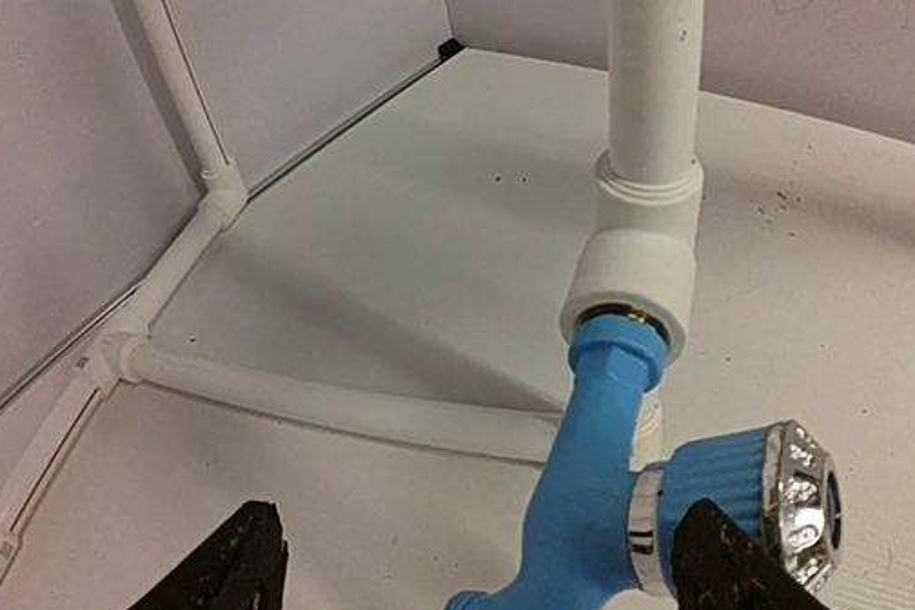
I need to move sideways to line up with the pipe at x=474, y=429, and the move is 7 mm to the left.
In the gripper's forward direction, the gap from the tips to the pipe at x=474, y=429 measures 169 mm.
